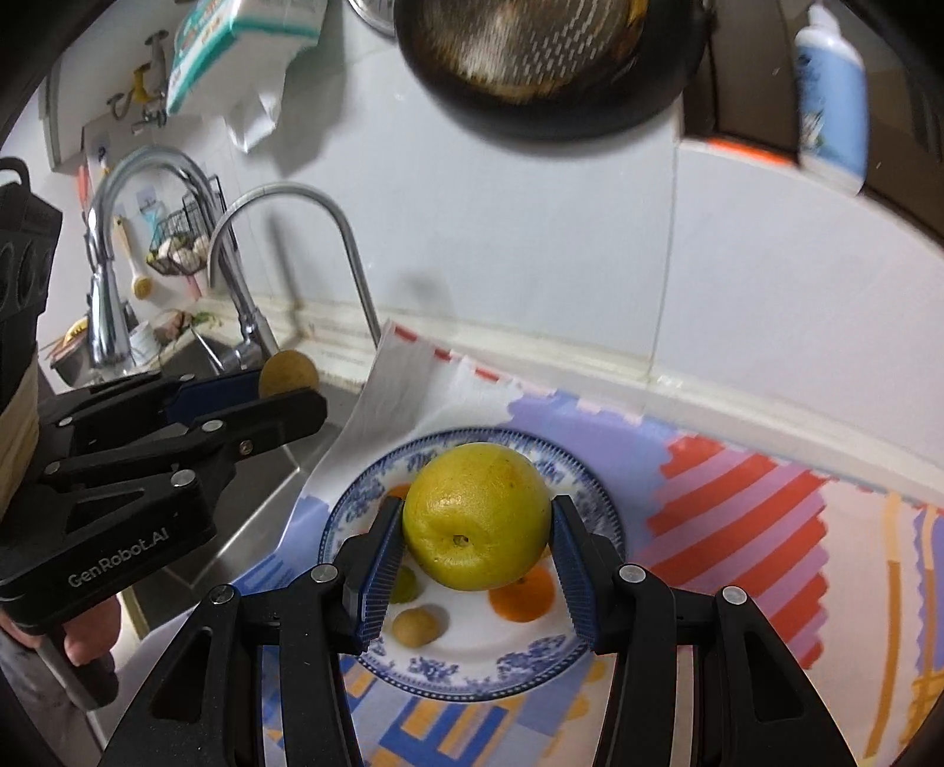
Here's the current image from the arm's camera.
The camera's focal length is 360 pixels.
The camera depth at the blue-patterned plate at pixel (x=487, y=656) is 180 mm.
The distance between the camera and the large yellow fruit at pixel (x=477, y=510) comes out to 95 mm.
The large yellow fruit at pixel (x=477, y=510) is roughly 44 mm across.
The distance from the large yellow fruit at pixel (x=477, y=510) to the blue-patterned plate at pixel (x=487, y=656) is 148 mm.
